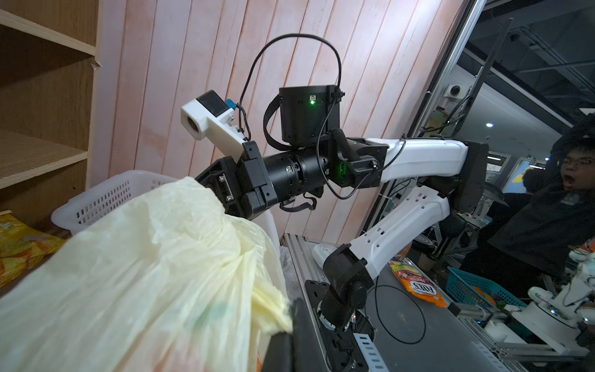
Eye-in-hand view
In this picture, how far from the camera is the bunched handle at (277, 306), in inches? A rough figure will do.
It's about 3 in away.
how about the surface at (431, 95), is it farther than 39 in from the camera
no
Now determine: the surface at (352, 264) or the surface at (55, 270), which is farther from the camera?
The surface at (352, 264), I'd say.
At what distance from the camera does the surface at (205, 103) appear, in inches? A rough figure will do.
Its depth is about 9 in.
